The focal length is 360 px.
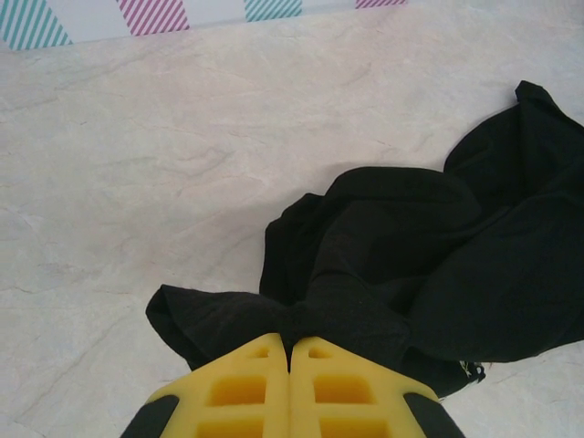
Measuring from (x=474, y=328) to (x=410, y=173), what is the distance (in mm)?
170

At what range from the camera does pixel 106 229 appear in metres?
0.409

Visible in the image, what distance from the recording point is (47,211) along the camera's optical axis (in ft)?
1.374

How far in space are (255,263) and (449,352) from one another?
0.671 feet

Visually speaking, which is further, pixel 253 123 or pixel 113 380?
pixel 253 123

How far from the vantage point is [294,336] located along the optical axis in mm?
88

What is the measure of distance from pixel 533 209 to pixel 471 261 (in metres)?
0.106

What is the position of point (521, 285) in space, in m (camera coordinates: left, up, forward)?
(-0.222, -0.062, 0.336)

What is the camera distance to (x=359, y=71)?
0.505 metres

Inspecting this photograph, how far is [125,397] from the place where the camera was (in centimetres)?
33.9

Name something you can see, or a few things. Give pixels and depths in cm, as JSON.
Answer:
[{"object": "t-shirt", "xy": [411, 265], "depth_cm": 35.5}]

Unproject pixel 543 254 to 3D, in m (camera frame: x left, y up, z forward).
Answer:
(-0.254, -0.034, 0.351)

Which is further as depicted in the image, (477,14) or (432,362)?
(477,14)

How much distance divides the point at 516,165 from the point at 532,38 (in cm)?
25.4

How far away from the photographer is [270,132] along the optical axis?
463 millimetres

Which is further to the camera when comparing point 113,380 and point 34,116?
point 34,116

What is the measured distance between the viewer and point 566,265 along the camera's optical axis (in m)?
0.350

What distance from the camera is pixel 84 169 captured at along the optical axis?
44.2 centimetres
